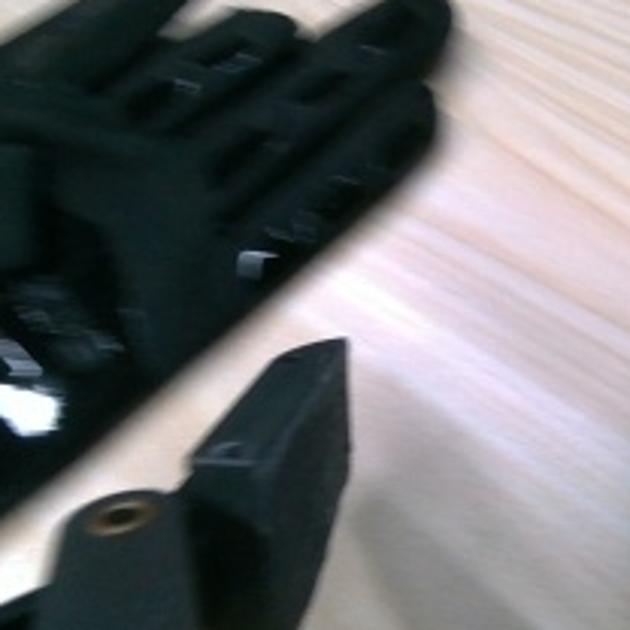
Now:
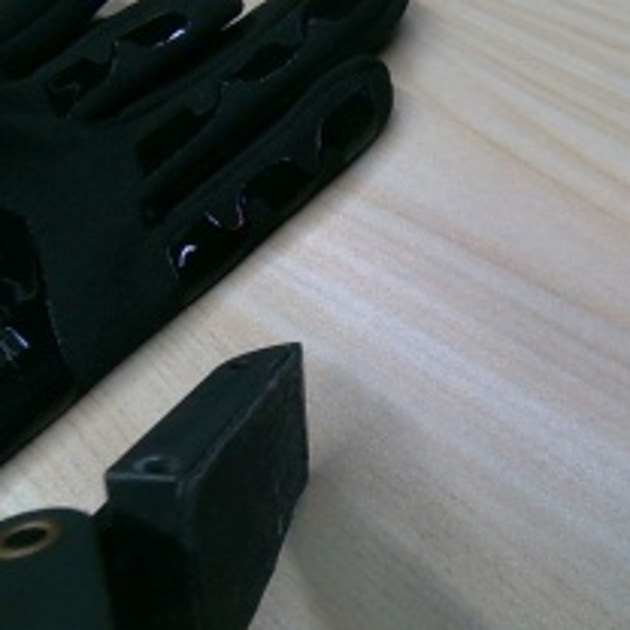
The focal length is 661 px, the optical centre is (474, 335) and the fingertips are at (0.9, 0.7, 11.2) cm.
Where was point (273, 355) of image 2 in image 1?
[323, 349]
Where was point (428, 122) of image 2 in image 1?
[478, 148]
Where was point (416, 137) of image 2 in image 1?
[466, 162]
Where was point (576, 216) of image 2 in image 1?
[614, 239]
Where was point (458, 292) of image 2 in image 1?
[506, 308]
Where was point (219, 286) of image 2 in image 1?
[279, 296]
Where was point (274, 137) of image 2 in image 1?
[329, 157]
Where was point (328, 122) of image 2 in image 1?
[379, 144]
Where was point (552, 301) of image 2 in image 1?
[590, 317]
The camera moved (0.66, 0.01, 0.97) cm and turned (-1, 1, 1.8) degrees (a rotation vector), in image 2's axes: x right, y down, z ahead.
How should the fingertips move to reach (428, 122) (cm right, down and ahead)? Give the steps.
In image 1: (478, 148)
Lens distortion: small
Without the rotation = (478, 148) rotated by (1, -1, -1.8) degrees = (460, 136)
Shift in x = 460 - 428 = 32 px
Pixels from centre = 460 - 474 = -14 px
Depth = (focal length × move right - pixels from centre × move ahead) / shift = (661 × 0.66 - (-14) × 0.97) / 32 = (436.26 - (-13.58)) / 32 = 449.84 / 32 = 14.1 cm
Right of the camera = (x - centre x) × depth / focal length = (428 - 474) × 14.1 / 661 = -1.0 cm
Down from the camera = (y - centre y) × depth / focal length = (122 - 335) × 14.1 / 661 = -4.5 cm
Offset = (right, down, depth) - fingertips = (-1.0, -4.5, 14.1) - (0.9, 0.7, 11.2) = (-1.9, -5.2, 2.9) cm
Would closing now pinch that exact spot? no
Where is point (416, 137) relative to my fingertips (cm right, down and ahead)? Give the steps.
In image 1: (466, 162)
Lens distortion: small
Without the rotation = (466, 162) rotated by (1, -1, -1.8) degrees = (449, 150)
Shift in x = 449 - 416 = 33 px
Pixels from centre = 449 - 474 = -25 px
Depth = (focal length × move right - pixels from centre × move ahead) / shift = (661 × 0.66 - (-25) × 0.97) / 33 = (436.26 - (-24.25)) / 33 = 460.51 / 33 = 14.0 cm
Right of the camera = (x - centre x) × depth / focal length = (416 - 474) × 14.0 / 661 = -1.2 cm
Down from the camera = (y - centre y) × depth / focal length = (137 - 335) × 14.0 / 661 = -4.2 cm
Offset = (right, down, depth) - fingertips = (-1.2, -4.2, 14.0) - (0.9, 0.7, 11.2) = (-2.1, -4.9, 2.8) cm
Would closing now pinch that exact spot? no
